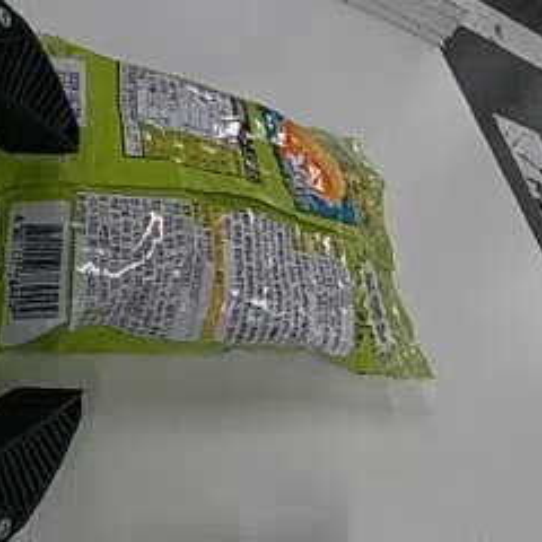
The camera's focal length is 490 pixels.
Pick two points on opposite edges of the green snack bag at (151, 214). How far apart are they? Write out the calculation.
Real size ≈ 12.5 cm
Endpoints: (147, 70), (155, 350)
Size in pixels = sqrt((155 - 147)^2 + (350 - 70)^2) = 280 px
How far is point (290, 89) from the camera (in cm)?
37.8
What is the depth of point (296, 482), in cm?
22.0
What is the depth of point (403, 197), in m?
0.376
